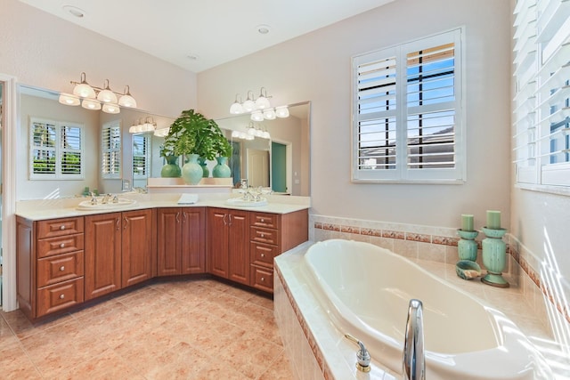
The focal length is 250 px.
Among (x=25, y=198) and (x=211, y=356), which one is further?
(x=25, y=198)

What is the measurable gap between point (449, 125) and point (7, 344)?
3.72 metres

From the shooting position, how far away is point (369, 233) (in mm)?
2434

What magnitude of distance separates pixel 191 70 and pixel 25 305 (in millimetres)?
3297

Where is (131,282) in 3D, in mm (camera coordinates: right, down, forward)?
(-1581, 953, 2568)

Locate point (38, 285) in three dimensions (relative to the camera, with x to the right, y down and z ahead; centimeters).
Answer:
(-197, 76, 199)

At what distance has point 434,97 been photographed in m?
2.10

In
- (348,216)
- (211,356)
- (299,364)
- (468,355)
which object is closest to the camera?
(468,355)

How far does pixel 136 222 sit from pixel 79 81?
1.63m

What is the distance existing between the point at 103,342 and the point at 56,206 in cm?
151

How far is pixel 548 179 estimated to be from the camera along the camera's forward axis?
1157 mm

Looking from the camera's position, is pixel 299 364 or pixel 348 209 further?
pixel 348 209

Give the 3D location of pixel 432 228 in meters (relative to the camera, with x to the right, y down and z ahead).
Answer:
(1.27, 0.33, 2.15)

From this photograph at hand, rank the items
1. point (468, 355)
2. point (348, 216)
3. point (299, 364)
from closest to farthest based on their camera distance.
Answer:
point (468, 355) < point (299, 364) < point (348, 216)

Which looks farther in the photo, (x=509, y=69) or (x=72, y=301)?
(x=72, y=301)

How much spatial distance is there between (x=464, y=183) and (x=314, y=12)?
6.87ft

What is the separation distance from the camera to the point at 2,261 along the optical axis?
7.35ft

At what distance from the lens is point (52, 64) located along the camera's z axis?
2471 millimetres

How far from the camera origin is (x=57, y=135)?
8.18ft

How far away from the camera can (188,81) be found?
373 cm

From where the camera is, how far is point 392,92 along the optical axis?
7.54ft

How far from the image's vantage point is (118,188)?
9.55 ft

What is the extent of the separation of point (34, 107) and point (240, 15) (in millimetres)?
2162
